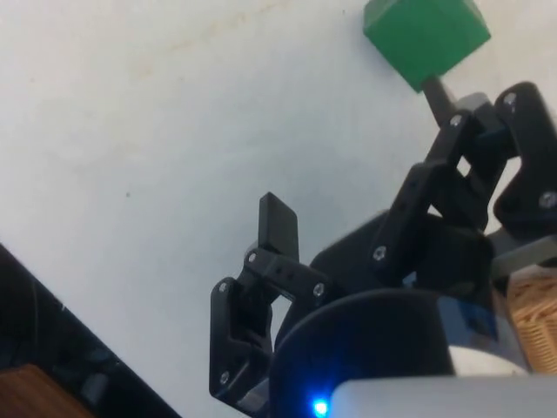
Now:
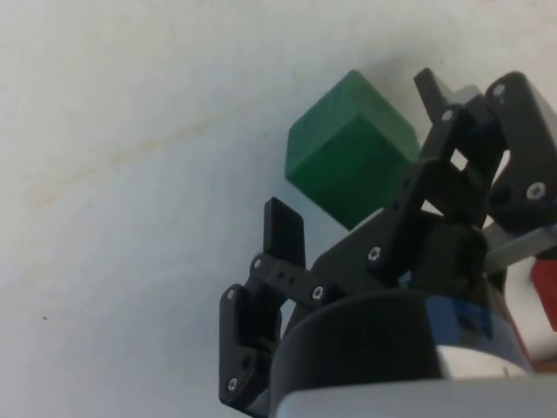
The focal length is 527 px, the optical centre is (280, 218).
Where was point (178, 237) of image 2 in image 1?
[254, 117]
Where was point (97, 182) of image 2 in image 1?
[191, 57]
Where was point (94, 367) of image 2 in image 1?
[164, 250]
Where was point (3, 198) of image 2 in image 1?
[108, 70]
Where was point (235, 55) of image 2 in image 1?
out of view
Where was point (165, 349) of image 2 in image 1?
[230, 235]
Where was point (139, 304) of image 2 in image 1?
[212, 186]
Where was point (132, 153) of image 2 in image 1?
[224, 28]
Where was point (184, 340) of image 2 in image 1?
[248, 227]
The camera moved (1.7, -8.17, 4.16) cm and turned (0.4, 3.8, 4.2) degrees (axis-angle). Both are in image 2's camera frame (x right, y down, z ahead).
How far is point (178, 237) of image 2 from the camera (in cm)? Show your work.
Match in image 1: (254, 117)
Lens distortion: small
Corrected for the turn = (254, 117) rotated by (-0.4, -3.8, -4.2) degrees = (212, 124)
Shift in y = 124 − 237 = -113 px
Pixels from centre = 124 − 218 = -94 px
Depth = (focal length × move down − pixels from centre × move ahead) / shift = (527 × (-8.17) − (-94) × 4.16) / (-113) = (-4305.59 − (-391.04)) / (-113) = -3914.55 / (-113) = 34.6 cm
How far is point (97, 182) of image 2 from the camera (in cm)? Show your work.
Match in image 1: (191, 57)
Lens distortion: small
Corrected for the turn = (191, 57) rotated by (-0.4, -3.8, -4.2) degrees = (143, 67)
Shift in y = 67 − 182 = -115 px
Pixels from centre = 67 − 218 = -151 px
Depth = (focal length × move down − pixels from centre × move ahead) / shift = (527 × (-8.17) − (-151) × 4.16) / (-115) = (-4305.59 − (-628.16)) / (-115) = -3677.43 / (-115) = 32.0 cm
